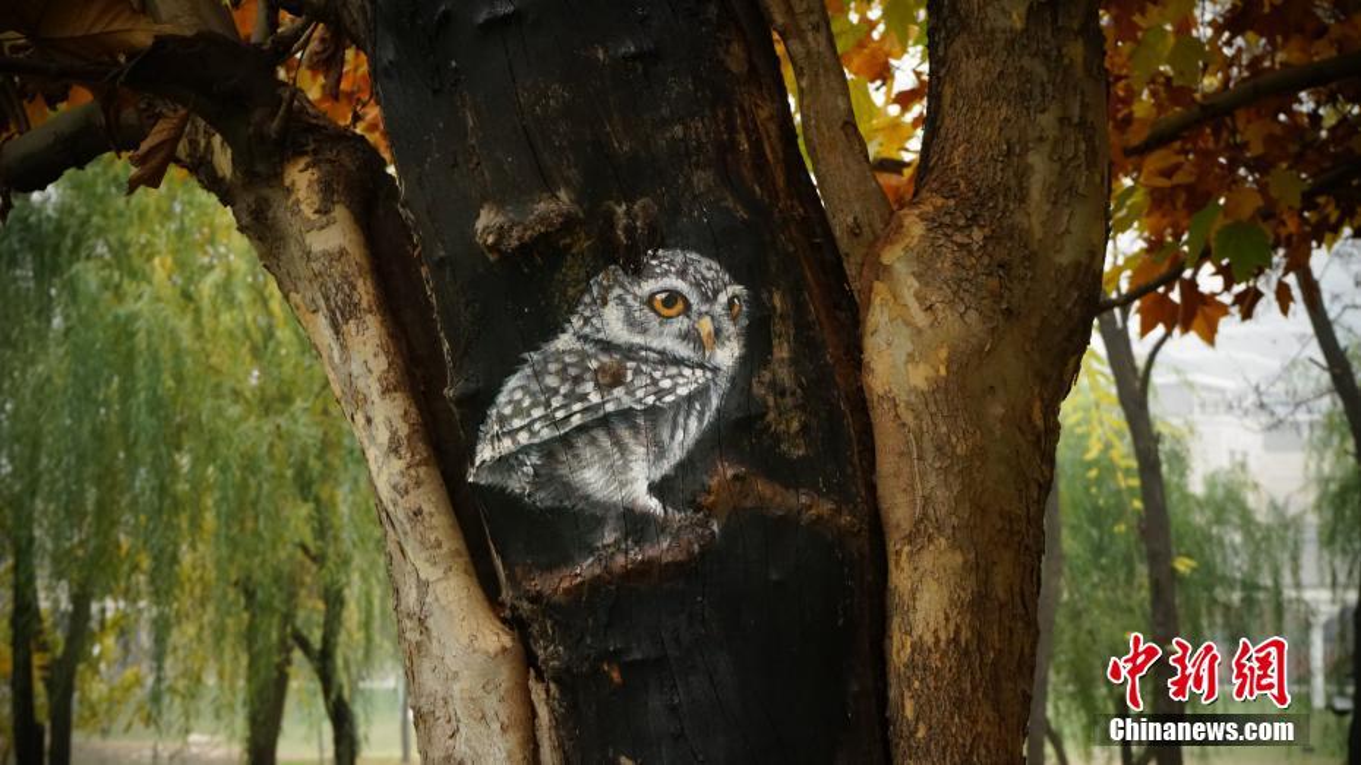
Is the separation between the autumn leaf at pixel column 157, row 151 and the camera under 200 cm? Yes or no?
Yes
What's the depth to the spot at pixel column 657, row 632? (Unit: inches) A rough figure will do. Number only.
55
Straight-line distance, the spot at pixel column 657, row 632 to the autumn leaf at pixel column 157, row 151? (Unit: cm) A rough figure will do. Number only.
58
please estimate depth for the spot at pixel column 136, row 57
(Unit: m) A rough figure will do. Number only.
1.48
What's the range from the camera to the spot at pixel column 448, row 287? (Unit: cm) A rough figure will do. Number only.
146
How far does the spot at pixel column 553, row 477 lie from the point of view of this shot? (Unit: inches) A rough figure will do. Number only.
56
